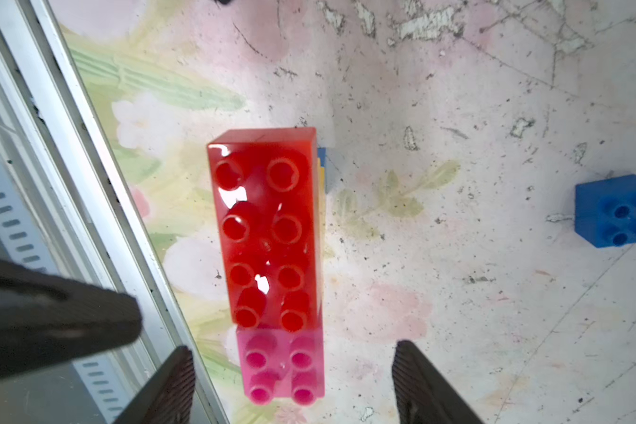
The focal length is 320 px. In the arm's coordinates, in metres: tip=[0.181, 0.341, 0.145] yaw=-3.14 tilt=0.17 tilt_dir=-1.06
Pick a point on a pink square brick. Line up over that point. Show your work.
Pink square brick: pixel (279, 367)
Where the gripper would land: (295, 331)
Offset right in the picture ≈ -0.006 m
Offset up in the picture ≈ -0.017 m
Picture right, in the arm's axes = (cos(yaw), sin(yaw)) = (cos(-3.14), sin(-3.14)) = (-1.000, -0.002)
Picture up, in the arm's axes = (-sin(yaw), cos(yaw)) = (0.002, -1.000)
Move = offset right × picture right + offset up × picture up = -0.006 × (-1.000, -0.002) + (-0.017) × (0.002, -1.000) = (0.006, 0.017) m
New position = tip + move = (0.181, 0.341) + (0.006, 0.017) = (0.187, 0.358) m
Distance to move = √(0.006² + 0.017²) = 0.018 m
Lined up to begin with (within 0.02 m)? 0.018 < 0.02, so yes
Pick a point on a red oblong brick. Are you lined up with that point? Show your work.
Red oblong brick: pixel (265, 226)
Where the gripper would land: (295, 331)
Offset right in the picture ≈ -0.010 m
Offset up in the picture ≈ 0.035 m
Picture right, in the arm's axes = (cos(yaw), sin(yaw)) = (cos(-3.14), sin(-3.14)) = (-1.000, -0.002)
Picture up, in the arm's axes = (-sin(yaw), cos(yaw)) = (0.002, -1.000)
Move = offset right × picture right + offset up × picture up = -0.010 × (-1.000, -0.002) + 0.035 × (0.002, -1.000) = (0.010, -0.035) m
New position = tip + move = (0.181, 0.341) + (0.010, -0.035) = (0.191, 0.306) m
Distance to move = √(0.010² + (-0.035)²) = 0.036 m
Lined up (within 0.02 m)? 0.036 ≥ 0.02, so no
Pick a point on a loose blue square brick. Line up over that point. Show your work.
Loose blue square brick: pixel (617, 211)
Where the gripper would land: (295, 331)
Offset right in the picture ≈ 0.176 m
Offset up in the picture ≈ 0.010 m
Picture right, in the arm's axes = (cos(yaw), sin(yaw)) = (cos(-3.14), sin(-3.14)) = (-1.000, -0.002)
Picture up, in the arm's axes = (-sin(yaw), cos(yaw)) = (0.002, -1.000)
Move = offset right × picture right + offset up × picture up = 0.176 × (-1.000, -0.002) + 0.010 × (0.002, -1.000) = (-0.176, -0.010) m
New position = tip + move = (0.181, 0.341) + (-0.176, -0.010) = (0.005, 0.331) m
Distance to move = √((-0.176)² + (-0.010)²) = 0.176 m
Lined up to begin with (within 0.02 m)? 0.176 ≥ 0.02, so no
